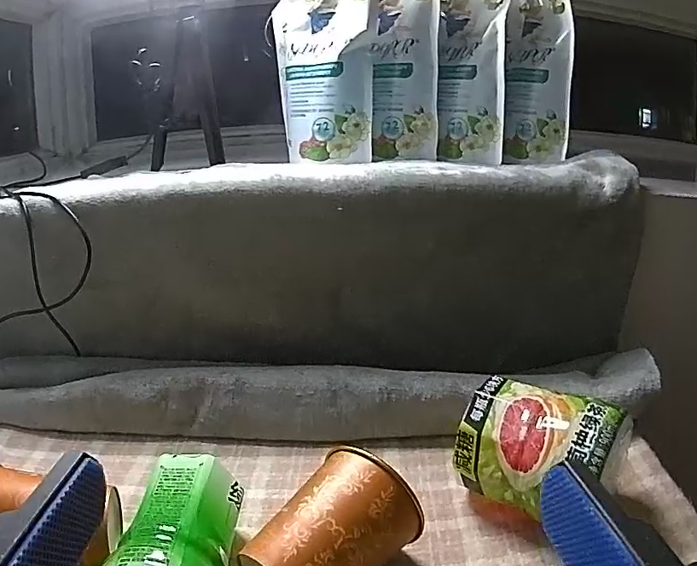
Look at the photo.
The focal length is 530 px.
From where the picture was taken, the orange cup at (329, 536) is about 9 inches away.
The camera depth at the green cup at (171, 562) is 8 inches.
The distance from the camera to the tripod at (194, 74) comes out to 18 inches.
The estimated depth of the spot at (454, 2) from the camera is 18 inches.
